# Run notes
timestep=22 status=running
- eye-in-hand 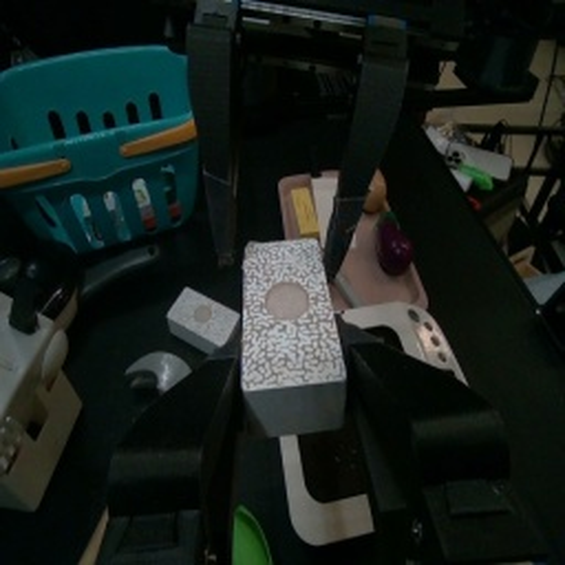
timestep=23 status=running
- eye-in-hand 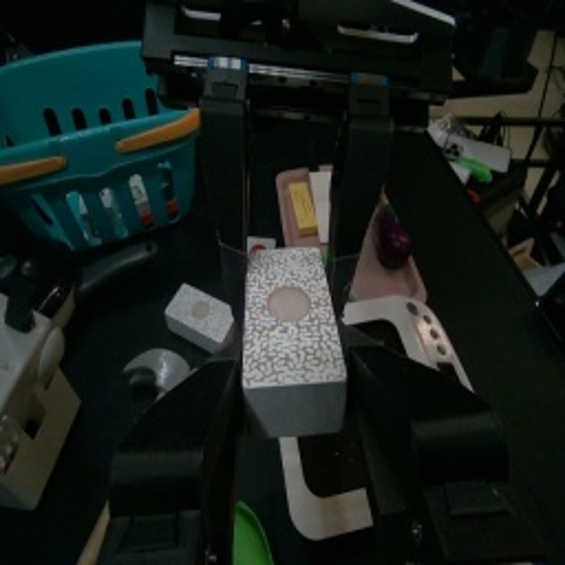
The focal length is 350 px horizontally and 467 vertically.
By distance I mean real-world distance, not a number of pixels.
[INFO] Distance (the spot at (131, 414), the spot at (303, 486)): 18.9 cm.
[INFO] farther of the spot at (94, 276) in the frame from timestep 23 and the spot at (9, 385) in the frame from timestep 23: The spot at (94, 276) in the frame from timestep 23.
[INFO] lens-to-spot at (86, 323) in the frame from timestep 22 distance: 41.5 cm.
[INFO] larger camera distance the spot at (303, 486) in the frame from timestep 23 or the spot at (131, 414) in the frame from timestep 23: The spot at (131, 414) in the frame from timestep 23.
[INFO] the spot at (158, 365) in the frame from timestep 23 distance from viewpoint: 35.3 cm.
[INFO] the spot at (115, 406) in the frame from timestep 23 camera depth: 35.6 cm.
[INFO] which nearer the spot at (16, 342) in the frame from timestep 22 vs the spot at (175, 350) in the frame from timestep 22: The spot at (16, 342) in the frame from timestep 22.
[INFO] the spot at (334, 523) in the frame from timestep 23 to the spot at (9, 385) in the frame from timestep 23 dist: 24.6 cm.
